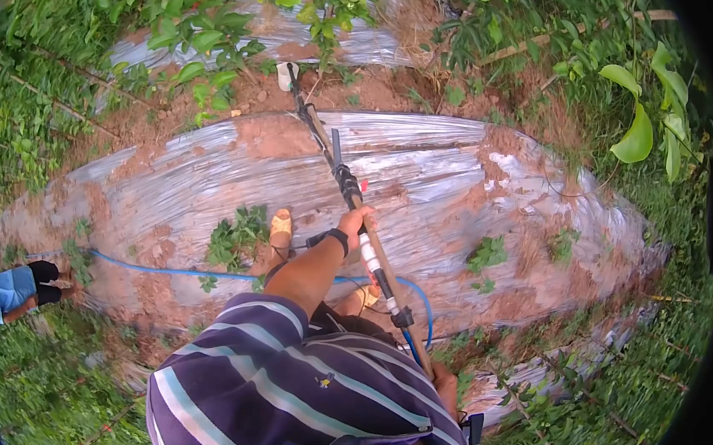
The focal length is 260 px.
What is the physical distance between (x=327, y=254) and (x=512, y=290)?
1.297 meters

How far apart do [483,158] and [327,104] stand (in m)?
0.875

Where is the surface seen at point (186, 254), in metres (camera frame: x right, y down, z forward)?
(-0.870, 0.174, 1.129)

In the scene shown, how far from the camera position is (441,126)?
1251 millimetres

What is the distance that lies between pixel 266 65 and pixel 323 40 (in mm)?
413

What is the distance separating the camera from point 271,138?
1.170 meters

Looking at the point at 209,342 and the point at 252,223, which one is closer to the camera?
the point at 209,342

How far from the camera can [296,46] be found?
1.122 m

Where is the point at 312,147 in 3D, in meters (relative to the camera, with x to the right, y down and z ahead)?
(-0.213, -0.370, 1.238)

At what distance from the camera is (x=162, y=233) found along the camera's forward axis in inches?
44.40

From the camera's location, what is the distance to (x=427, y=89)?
124.4 cm

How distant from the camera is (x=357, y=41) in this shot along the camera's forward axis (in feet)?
3.884

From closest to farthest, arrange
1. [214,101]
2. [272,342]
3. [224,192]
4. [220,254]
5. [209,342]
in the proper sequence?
[209,342], [272,342], [214,101], [220,254], [224,192]

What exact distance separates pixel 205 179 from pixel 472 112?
1.463 m

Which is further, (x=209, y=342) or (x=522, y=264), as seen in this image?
(x=522, y=264)

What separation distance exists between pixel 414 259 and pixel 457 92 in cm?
89.3

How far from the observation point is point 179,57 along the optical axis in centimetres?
107.6

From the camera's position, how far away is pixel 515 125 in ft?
4.263

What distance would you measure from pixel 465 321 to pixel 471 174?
0.800 metres

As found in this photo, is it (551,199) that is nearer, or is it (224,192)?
(224,192)

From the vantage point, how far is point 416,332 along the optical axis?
19.67 inches

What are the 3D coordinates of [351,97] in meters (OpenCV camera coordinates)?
(-0.016, -0.595, 1.147)

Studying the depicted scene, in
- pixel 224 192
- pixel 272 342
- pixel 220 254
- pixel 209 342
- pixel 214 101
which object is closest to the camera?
pixel 209 342
